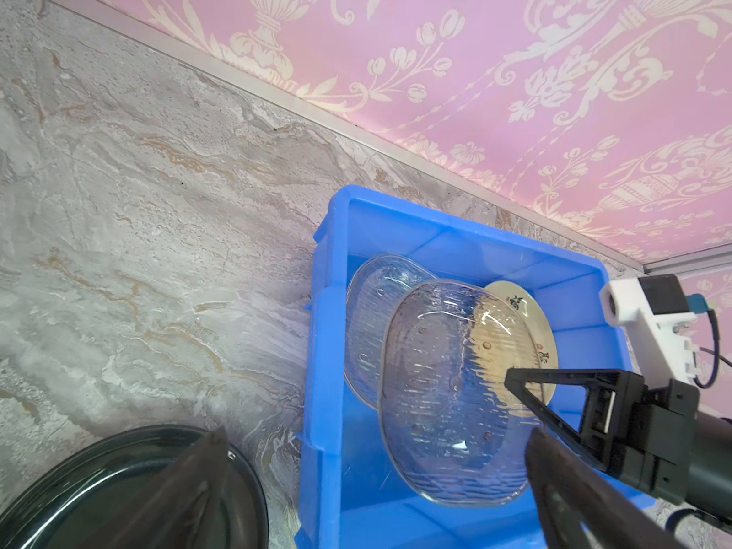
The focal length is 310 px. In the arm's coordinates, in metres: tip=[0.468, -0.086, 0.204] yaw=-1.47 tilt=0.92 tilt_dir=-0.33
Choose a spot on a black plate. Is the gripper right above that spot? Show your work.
Black plate: pixel (88, 487)
Spot straight below the gripper: (259, 410)
Gap right in the picture: about -0.097 m
Gap up in the picture: about -0.036 m
Picture right, in the arm's axes = (cos(yaw), sin(yaw)) = (cos(-1.47), sin(-1.47)) = (0.101, -0.995)
Picture up, in the arm's axes = (-sin(yaw), cos(yaw)) = (0.995, 0.101)
Move = gap right * picture right + gap up * picture up = -0.097 * (0.101, -0.995) + (-0.036) * (0.995, 0.101) = (-0.046, 0.093) m
Target = tip + move = (0.468, -0.086) + (-0.046, 0.093) = (0.422, 0.007) m
Length of the move = sqrt((-0.046)^2 + 0.093^2) = 0.104 m
Lined up (within 0.02 m)? 0.104 >= 0.02, so no
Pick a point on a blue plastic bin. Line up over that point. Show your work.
Blue plastic bin: pixel (360, 508)
Spot straight below the gripper: (259, 410)
Gap right in the picture: about 0.088 m
Gap up in the picture: about -0.073 m
Picture right, in the arm's axes = (cos(yaw), sin(yaw)) = (cos(-1.47), sin(-1.47)) = (0.101, -0.995)
Picture up, in the arm's axes = (-sin(yaw), cos(yaw)) = (0.995, 0.101)
Move = gap right * picture right + gap up * picture up = 0.088 * (0.101, -0.995) + (-0.073) * (0.995, 0.101) = (-0.064, -0.095) m
Target = tip + move = (0.468, -0.086) + (-0.064, -0.095) = (0.404, -0.181) m
Length of the move = sqrt((-0.064)^2 + (-0.095)^2) = 0.115 m
Lined up before the move (within 0.02 m)? 0.115 >= 0.02, so no
